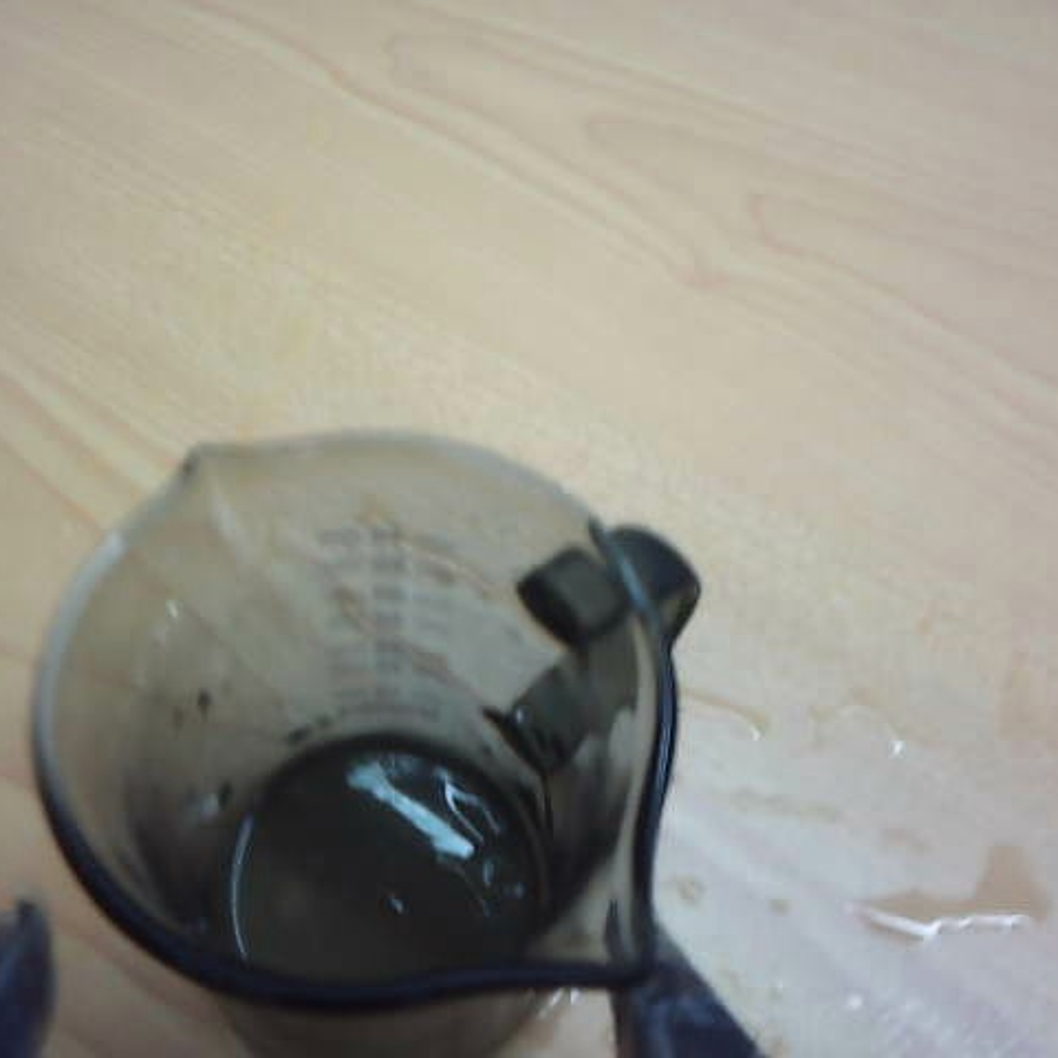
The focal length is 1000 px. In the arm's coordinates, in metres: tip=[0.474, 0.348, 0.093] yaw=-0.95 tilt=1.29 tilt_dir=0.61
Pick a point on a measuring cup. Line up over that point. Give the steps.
Measuring cup: at (364, 871)
Spot straight below the gripper: (348, 1052)
Gap right in the image ≈ 0.001 m
Gap up in the image ≈ 0.022 m
Image right, in the arm's axes = (cos(yaw), sin(yaw)) = (cos(-0.95), sin(-0.95)) = (0.582, -0.813)
Image up, in the arm's axes = (-sin(yaw), cos(yaw)) = (0.813, 0.582)
Move = gap right × image right + gap up × image up = 0.001 × (0.582, -0.813) + 0.022 × (0.813, 0.582) = (0.018, 0.012) m
Target = tip + move = (0.474, 0.348) + (0.018, 0.012) = (0.492, 0.360) m
Length of the move = √(0.018² + 0.012²) = 0.022 m
Lined up before moving (within 0.02 m)? 0.022 ≥ 0.02, so no
